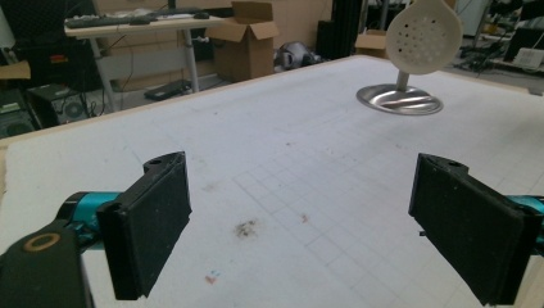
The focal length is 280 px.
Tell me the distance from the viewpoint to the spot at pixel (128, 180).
Around 0.313 m.
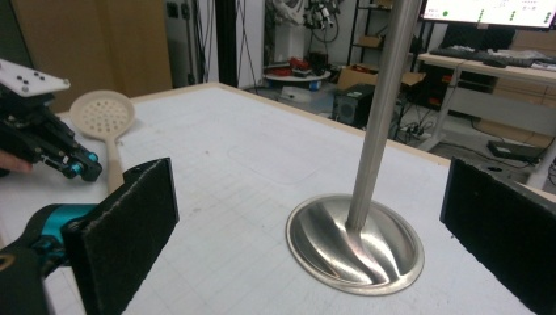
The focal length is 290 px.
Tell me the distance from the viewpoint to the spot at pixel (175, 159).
Around 0.443 m.
